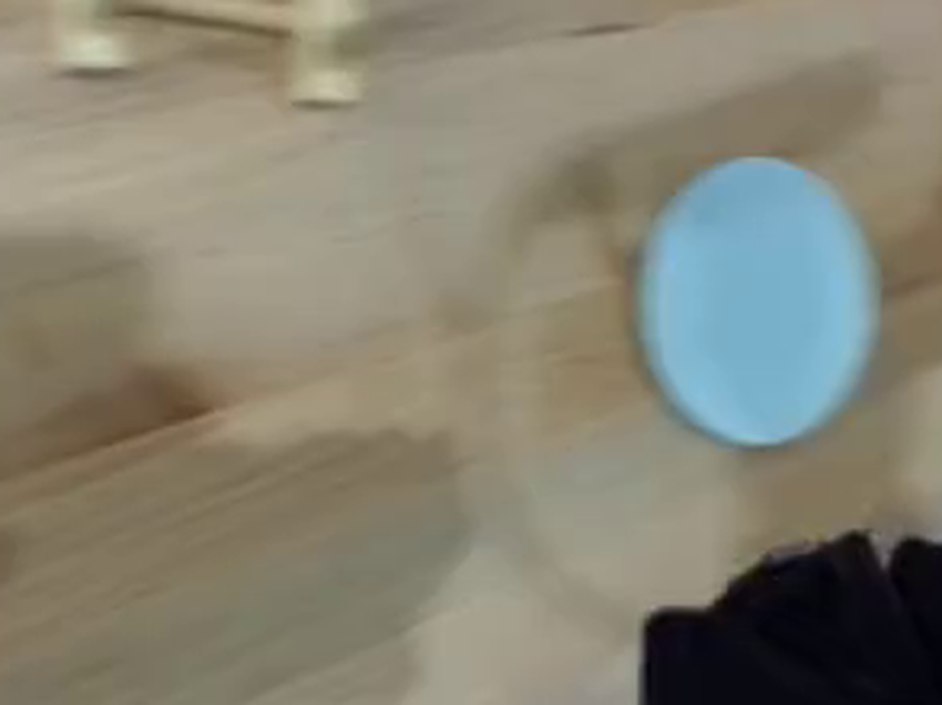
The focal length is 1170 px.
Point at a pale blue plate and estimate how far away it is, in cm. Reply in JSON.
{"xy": [757, 277], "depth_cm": 47.1}
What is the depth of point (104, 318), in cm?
34.7
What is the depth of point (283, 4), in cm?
36.1
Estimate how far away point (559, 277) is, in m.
0.428
